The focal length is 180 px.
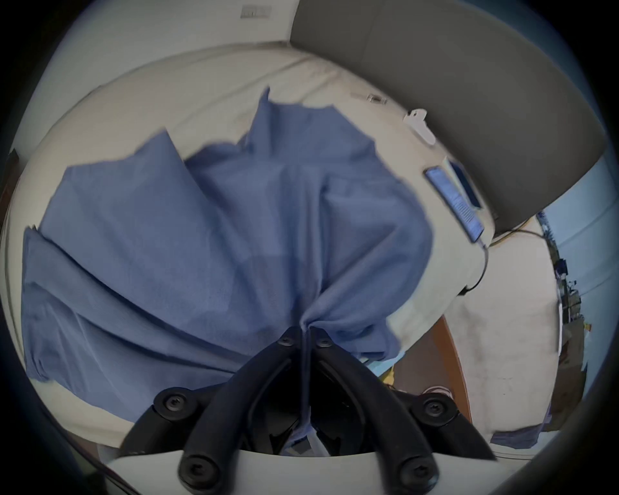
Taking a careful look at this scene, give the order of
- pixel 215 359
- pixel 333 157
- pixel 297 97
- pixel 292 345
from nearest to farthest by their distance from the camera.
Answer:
1. pixel 292 345
2. pixel 215 359
3. pixel 333 157
4. pixel 297 97

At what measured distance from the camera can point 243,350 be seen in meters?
0.126

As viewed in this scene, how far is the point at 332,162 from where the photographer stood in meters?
0.229

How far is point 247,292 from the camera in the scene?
14.0 centimetres

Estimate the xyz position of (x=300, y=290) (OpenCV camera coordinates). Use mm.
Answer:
(-8, 34, 147)

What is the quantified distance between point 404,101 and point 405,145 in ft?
1.009

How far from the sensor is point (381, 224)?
18.2 centimetres

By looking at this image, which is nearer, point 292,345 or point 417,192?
point 292,345

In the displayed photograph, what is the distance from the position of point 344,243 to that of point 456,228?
251 millimetres

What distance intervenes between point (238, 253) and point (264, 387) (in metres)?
0.117

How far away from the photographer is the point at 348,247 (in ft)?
0.560

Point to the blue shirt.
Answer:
[207, 254]

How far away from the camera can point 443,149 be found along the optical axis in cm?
37.7

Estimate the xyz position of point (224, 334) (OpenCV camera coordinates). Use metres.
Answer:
(-0.069, 0.069, 0.128)

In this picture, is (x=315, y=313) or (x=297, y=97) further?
(x=297, y=97)

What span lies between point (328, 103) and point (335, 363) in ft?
1.418

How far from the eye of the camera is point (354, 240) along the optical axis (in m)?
0.174

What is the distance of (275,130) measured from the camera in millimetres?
223

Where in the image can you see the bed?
(214, 87)
